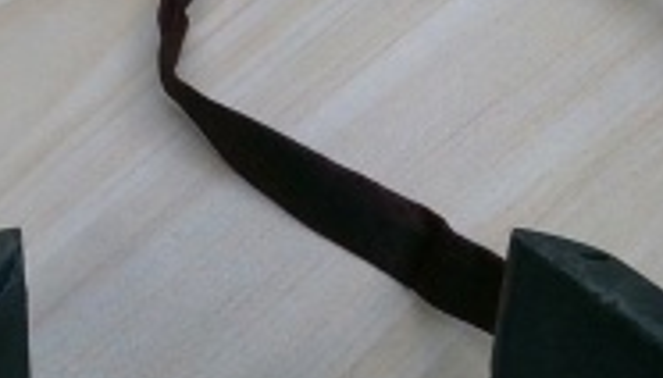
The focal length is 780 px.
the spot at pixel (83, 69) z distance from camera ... 0.170 m
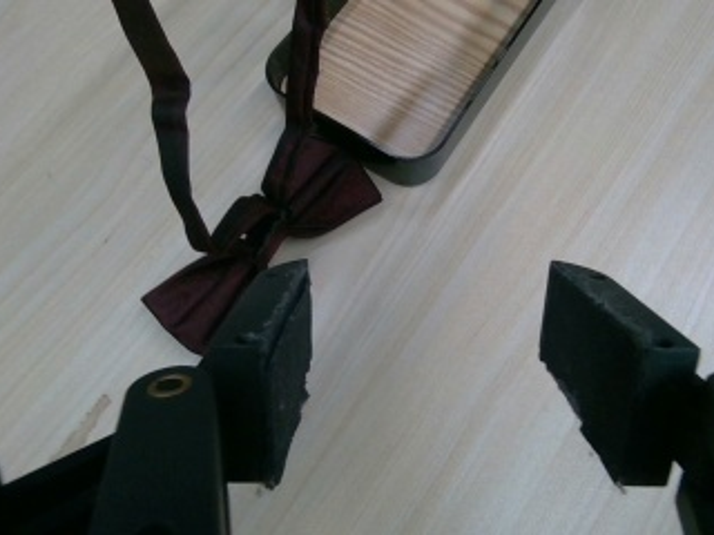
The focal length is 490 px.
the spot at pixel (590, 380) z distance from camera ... 0.082 m
